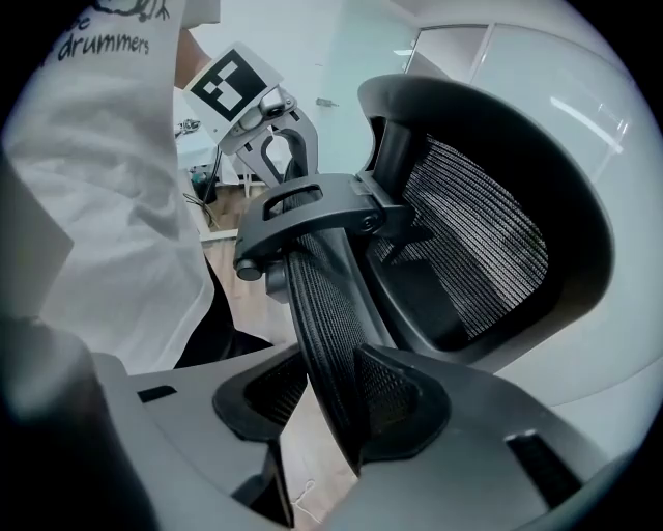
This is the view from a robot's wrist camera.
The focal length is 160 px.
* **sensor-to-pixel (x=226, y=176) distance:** 606mm.
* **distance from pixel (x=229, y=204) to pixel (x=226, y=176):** 802mm.
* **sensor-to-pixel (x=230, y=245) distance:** 1017mm.
